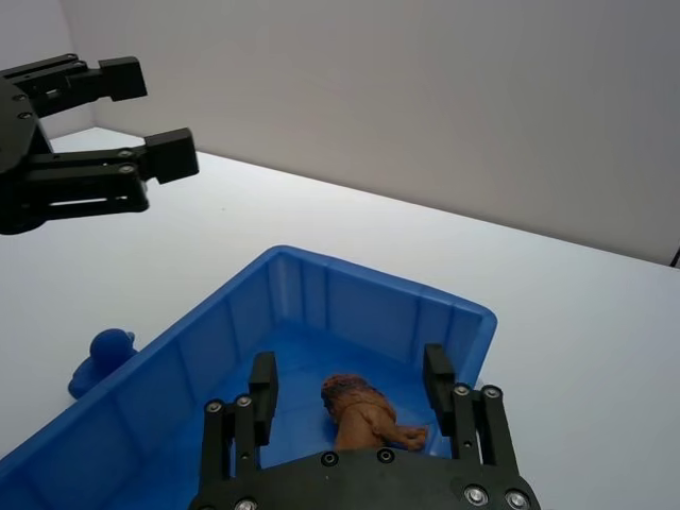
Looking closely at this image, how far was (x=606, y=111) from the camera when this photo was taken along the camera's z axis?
0.410m

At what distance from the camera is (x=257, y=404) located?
152 mm

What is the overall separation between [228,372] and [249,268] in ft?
0.261

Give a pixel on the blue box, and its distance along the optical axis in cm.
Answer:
[361, 309], 32.1 cm

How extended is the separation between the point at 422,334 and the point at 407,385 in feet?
0.137

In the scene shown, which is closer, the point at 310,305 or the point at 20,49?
the point at 310,305

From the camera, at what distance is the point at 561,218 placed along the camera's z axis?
0.480 m

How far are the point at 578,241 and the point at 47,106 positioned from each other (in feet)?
1.664

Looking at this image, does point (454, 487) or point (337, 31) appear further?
point (337, 31)

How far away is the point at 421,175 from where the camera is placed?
0.544 metres

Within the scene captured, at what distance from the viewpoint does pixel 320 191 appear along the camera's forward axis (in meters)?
0.586

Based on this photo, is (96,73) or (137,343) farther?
(137,343)

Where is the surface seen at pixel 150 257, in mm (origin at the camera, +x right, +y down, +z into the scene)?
(-206, 2, 456)

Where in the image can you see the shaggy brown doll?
(361, 410)

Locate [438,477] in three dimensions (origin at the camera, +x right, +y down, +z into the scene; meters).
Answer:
(0.025, 0.056, 0.105)

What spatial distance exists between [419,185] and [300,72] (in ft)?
0.722

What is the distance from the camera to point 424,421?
28.6 centimetres

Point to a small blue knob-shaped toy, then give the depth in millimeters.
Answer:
(105, 353), 293 millimeters

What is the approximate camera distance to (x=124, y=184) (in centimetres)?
15.5

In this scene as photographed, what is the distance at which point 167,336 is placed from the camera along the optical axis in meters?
0.257
